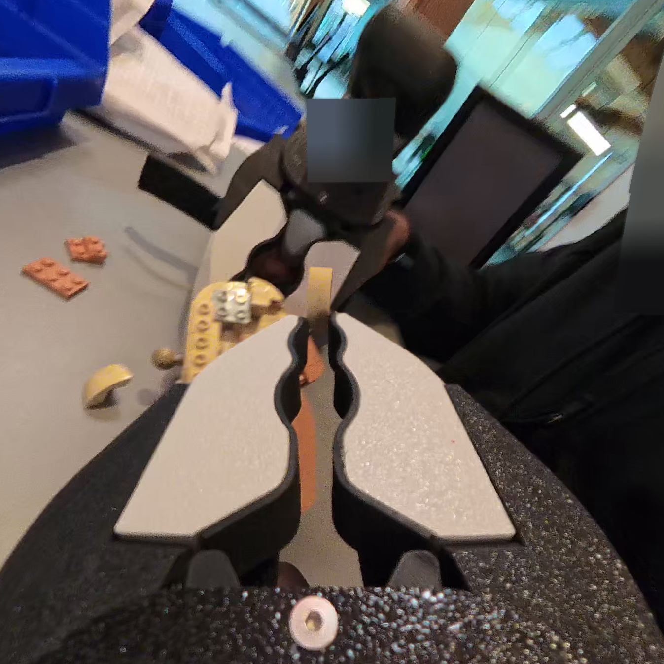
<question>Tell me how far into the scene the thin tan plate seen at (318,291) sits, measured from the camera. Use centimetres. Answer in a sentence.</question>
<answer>It's about 13.7 centimetres away.</answer>
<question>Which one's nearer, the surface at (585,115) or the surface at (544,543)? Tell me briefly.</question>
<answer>Closer: the surface at (544,543)</answer>
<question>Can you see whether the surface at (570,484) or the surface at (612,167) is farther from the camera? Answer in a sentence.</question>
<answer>The surface at (612,167) is further.</answer>
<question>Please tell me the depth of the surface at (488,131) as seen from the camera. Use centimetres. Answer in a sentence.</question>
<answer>It's 81.1 centimetres away.</answer>
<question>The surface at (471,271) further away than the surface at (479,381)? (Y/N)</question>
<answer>Y</answer>
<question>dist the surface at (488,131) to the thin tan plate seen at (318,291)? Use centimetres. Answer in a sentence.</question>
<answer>The distance is about 83.1 centimetres.</answer>
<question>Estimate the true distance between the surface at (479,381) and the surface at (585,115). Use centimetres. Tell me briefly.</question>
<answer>Best guess: 504.1 centimetres.</answer>
